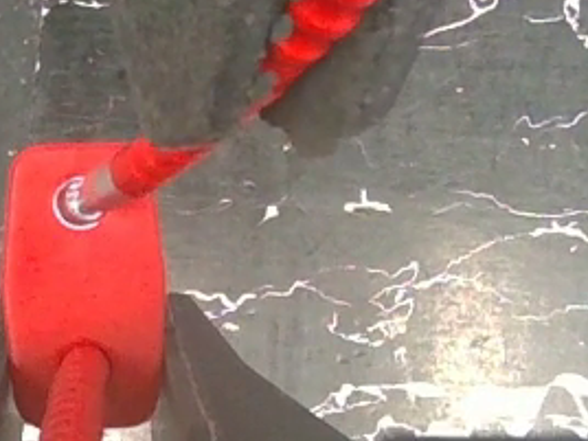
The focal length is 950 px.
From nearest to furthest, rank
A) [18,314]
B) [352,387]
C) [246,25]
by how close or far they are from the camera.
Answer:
1. [246,25]
2. [18,314]
3. [352,387]

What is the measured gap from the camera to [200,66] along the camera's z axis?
0.071m

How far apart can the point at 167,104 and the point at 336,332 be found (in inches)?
11.21

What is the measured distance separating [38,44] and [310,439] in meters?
0.318

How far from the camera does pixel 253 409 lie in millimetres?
94

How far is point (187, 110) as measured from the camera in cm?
7.5

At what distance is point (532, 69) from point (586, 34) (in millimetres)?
23

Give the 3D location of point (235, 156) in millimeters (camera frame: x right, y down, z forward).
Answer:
(-23, -24, 364)

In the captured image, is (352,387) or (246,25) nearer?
(246,25)

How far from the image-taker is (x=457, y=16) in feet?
1.214

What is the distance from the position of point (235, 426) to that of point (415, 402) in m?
0.271

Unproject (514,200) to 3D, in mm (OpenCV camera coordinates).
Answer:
(76, -8, 361)

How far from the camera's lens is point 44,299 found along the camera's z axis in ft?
0.359

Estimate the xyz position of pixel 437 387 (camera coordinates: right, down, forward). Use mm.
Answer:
(48, 58, 352)

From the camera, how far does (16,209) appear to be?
0.110 meters

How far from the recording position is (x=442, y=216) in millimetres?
360

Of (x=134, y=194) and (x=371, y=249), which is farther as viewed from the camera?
(x=371, y=249)

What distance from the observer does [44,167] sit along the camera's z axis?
4.38 inches

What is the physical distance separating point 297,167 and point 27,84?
11.3 cm

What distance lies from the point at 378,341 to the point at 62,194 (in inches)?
10.04

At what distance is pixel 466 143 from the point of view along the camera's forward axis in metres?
0.364

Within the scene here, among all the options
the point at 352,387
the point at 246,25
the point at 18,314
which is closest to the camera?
the point at 246,25

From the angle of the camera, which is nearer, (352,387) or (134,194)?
(134,194)
